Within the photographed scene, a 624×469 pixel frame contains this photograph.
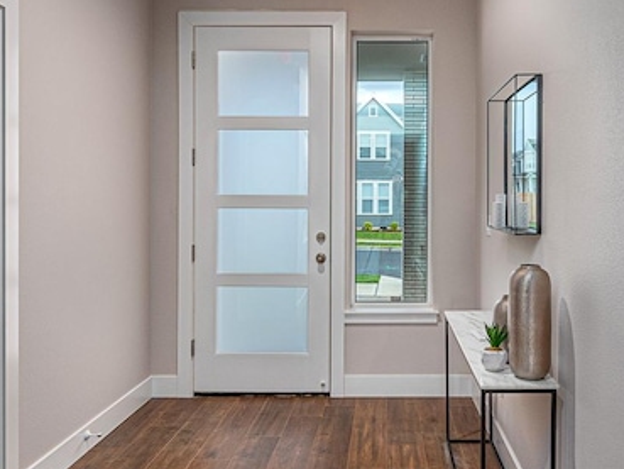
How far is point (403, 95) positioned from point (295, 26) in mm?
839

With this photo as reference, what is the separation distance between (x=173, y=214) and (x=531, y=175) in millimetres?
2832

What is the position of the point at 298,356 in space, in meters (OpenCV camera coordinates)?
(-0.09, 0.80, 5.38)

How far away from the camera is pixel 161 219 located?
5.40 meters

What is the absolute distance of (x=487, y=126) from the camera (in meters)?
4.67

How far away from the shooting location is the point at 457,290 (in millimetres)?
5332

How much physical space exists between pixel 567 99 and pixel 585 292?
0.66 m

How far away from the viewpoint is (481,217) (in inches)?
199

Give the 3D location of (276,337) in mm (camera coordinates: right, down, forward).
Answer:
(-233, 679, 5391)

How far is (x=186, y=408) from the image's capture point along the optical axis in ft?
16.6

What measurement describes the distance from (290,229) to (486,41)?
1687mm

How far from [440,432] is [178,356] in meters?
1.84

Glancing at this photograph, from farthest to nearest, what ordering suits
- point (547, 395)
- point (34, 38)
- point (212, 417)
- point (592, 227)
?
point (212, 417) > point (34, 38) > point (547, 395) > point (592, 227)

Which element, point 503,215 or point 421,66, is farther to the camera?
point 421,66

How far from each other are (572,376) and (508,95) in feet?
5.92

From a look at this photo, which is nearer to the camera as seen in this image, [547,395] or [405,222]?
[547,395]

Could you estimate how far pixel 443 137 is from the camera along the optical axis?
5366 millimetres

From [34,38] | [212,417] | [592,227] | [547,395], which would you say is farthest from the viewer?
[212,417]

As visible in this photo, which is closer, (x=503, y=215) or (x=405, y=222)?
(x=503, y=215)

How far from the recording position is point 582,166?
96.3 inches

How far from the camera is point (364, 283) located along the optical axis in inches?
217

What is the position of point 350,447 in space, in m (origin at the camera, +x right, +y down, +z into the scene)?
(0.20, 1.10, 4.21)

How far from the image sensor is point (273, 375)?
17.7ft
